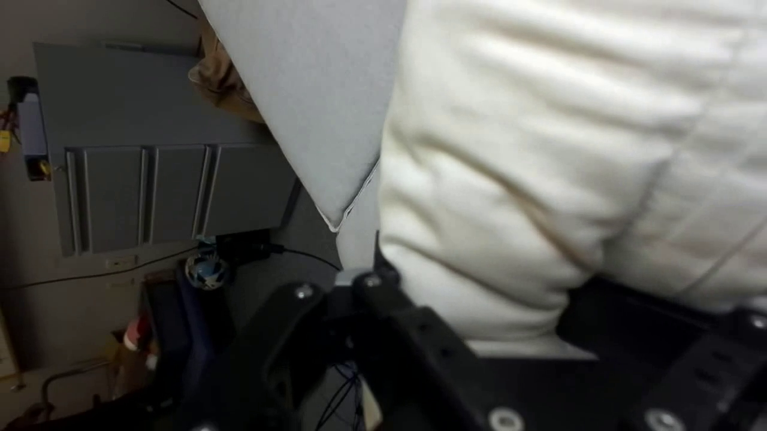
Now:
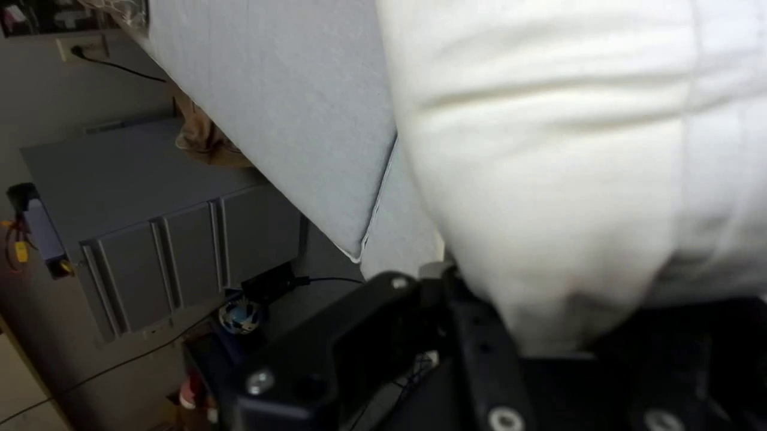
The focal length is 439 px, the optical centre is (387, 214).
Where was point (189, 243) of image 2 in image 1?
[174, 181]
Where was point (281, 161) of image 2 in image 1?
[286, 112]
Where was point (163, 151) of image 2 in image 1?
[176, 84]
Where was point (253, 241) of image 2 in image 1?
[239, 198]
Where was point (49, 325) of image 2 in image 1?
[13, 227]
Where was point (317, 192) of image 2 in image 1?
[314, 150]
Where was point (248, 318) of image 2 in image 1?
[213, 275]
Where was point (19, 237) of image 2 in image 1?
[6, 126]
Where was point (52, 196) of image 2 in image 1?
[51, 95]
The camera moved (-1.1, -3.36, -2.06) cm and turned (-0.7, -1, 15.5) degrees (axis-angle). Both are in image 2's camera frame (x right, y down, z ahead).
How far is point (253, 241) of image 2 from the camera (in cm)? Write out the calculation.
In image 1: (239, 198)
Lens distortion: small
Corrected for the turn = (239, 198) rotated by (0.7, 1, -15.5) degrees = (248, 232)
Disparity in y = 232 - 241 = -9 px, too small to triangulate
Depth by eye ≈ 147.0 cm
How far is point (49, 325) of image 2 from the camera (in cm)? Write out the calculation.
In image 1: (13, 227)
Lens distortion: small
Corrected for the turn = (13, 227) rotated by (0.7, 1, -15.5) degrees = (43, 318)
Disparity in y = 318 - 325 = -7 px, too small to triangulate
Depth by eye ≈ 188.8 cm
